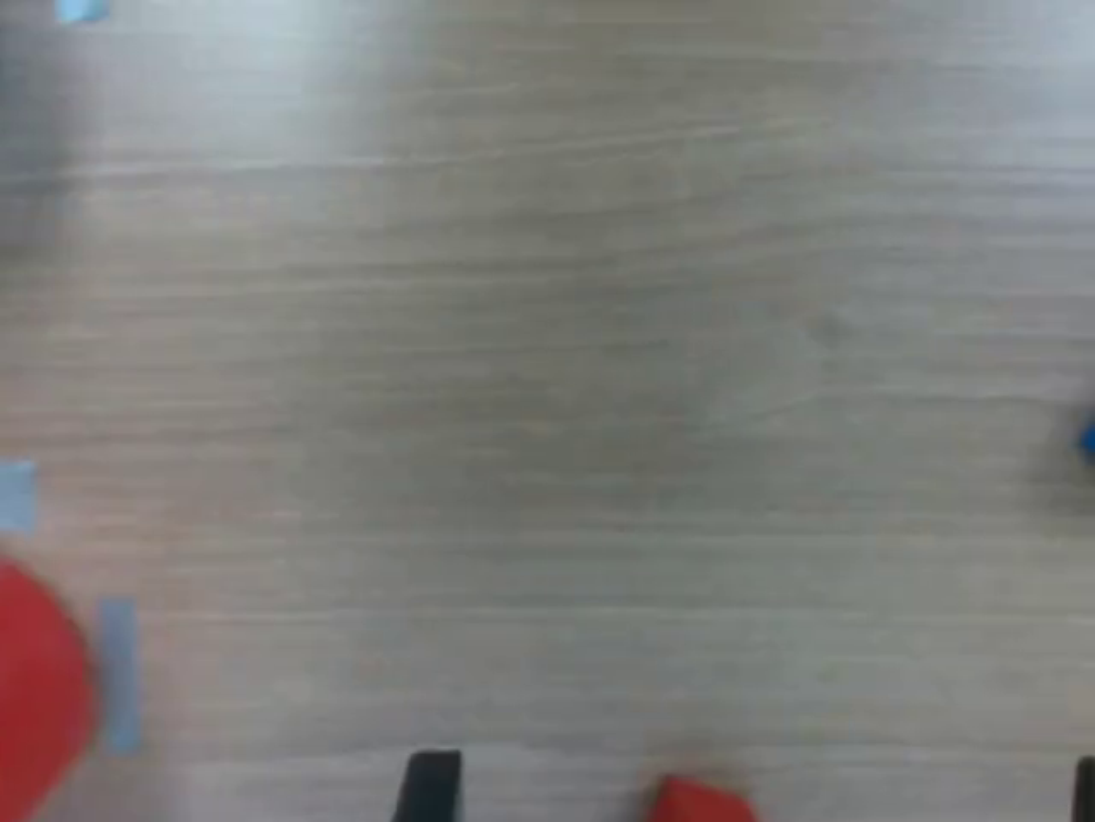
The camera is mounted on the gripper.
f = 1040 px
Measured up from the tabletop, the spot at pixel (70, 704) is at 2 cm.
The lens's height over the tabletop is 27 cm.
